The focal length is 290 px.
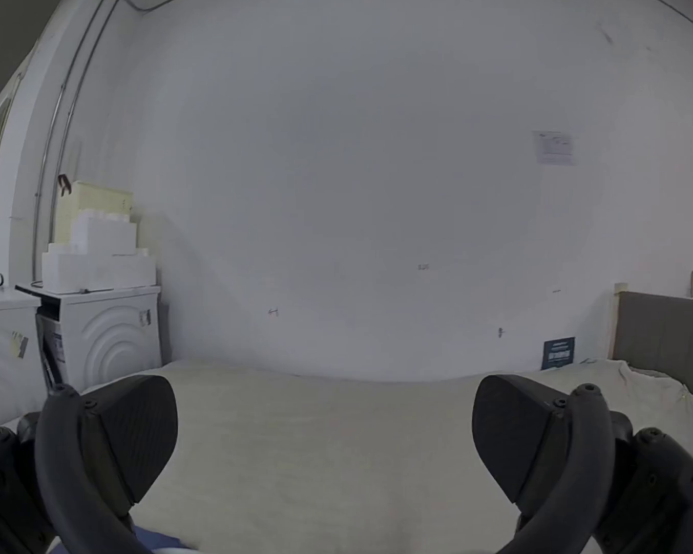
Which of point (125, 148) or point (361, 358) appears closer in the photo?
point (361, 358)

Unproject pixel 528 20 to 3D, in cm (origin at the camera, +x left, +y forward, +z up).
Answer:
(-106.6, 95.6, 135.0)

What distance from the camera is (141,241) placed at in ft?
4.580

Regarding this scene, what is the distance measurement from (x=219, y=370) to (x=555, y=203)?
1.636 meters

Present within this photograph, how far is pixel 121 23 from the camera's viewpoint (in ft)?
3.955

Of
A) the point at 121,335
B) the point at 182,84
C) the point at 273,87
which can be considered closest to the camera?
the point at 121,335

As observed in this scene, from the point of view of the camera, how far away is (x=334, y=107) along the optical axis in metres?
1.177

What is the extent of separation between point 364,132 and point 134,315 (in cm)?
133.1

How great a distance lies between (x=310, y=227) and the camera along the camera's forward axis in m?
1.230

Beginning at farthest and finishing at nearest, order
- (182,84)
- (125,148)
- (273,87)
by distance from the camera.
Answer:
(125,148), (182,84), (273,87)

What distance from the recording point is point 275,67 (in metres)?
1.207

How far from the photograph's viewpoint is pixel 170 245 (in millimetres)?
1360

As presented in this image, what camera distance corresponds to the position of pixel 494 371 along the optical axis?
1129mm

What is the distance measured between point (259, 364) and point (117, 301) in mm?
703

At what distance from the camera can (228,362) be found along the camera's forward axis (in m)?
1.276

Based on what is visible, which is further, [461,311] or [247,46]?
[247,46]

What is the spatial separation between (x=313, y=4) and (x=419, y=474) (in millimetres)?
2107

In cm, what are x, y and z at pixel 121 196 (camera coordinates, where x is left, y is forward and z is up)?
(115.6, 115.2, 38.3)

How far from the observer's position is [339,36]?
1.141 meters

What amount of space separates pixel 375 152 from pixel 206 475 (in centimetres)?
126.1

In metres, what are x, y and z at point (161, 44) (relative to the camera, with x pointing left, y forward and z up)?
(1.333, 1.331, 1.655)

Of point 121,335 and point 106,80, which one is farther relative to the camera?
point 106,80

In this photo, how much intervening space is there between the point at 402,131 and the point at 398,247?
507mm
